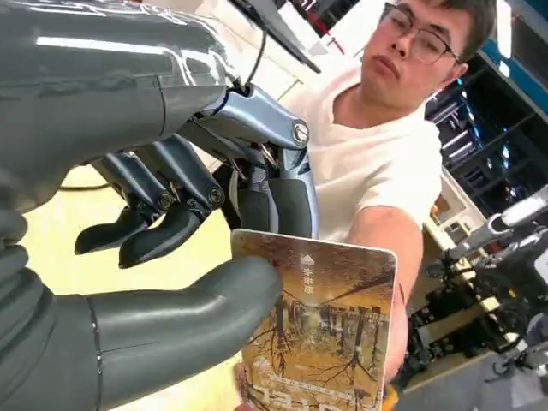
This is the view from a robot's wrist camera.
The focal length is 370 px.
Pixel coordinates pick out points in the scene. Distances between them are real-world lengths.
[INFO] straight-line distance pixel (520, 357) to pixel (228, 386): 2.00 m
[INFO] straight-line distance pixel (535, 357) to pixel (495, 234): 0.62 m
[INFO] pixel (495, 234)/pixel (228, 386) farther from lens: pixel (495, 234)
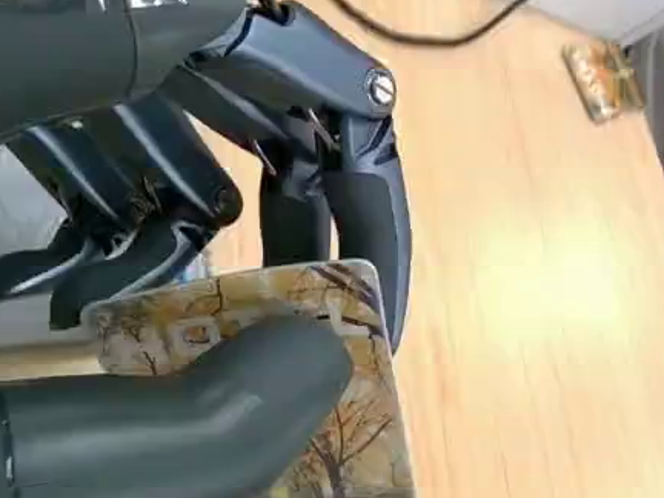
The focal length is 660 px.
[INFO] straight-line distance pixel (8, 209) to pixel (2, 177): 0.01 m
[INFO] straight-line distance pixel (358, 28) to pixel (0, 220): 0.20 m
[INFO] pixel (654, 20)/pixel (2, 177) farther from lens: pixel (654, 20)
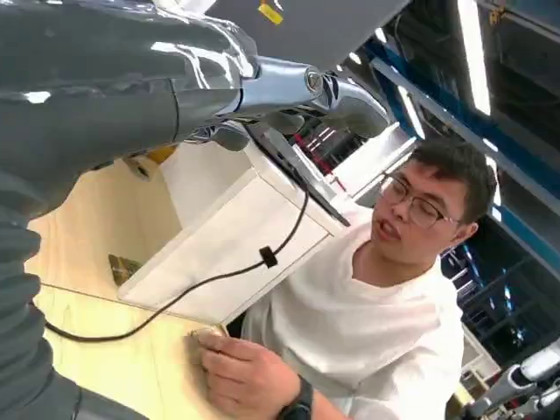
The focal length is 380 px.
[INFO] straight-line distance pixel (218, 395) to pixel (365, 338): 0.34 m
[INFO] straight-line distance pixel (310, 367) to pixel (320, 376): 0.03 m
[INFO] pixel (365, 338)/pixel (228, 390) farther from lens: pixel (365, 338)
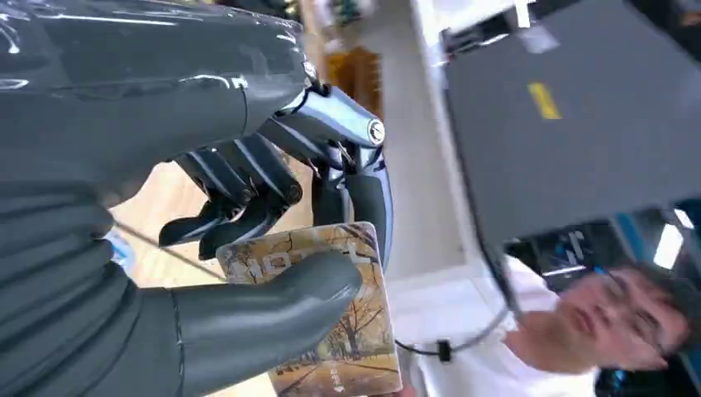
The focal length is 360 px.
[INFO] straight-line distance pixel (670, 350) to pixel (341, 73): 0.70 m
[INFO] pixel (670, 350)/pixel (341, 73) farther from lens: pixel (341, 73)
